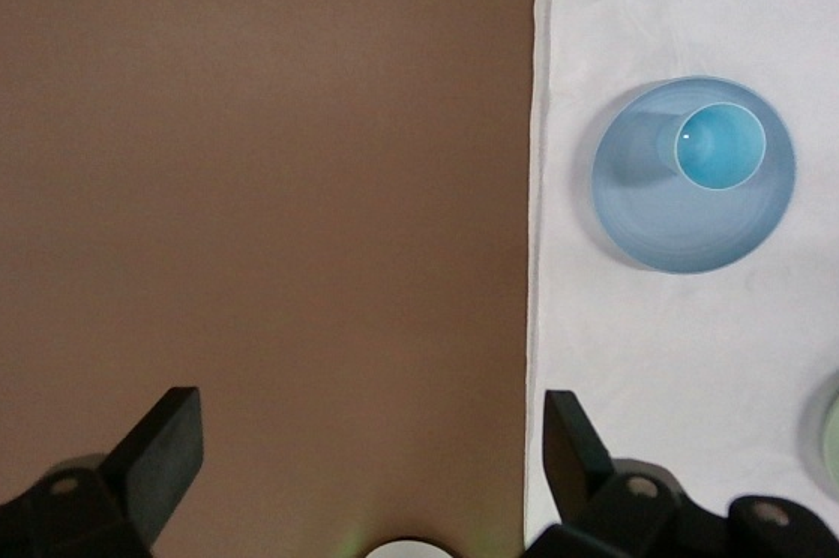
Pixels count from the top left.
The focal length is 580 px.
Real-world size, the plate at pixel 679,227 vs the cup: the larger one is the plate.
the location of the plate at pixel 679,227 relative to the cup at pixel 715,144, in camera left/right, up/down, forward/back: 0.02 m left, 0.08 m down and 0.03 m forward
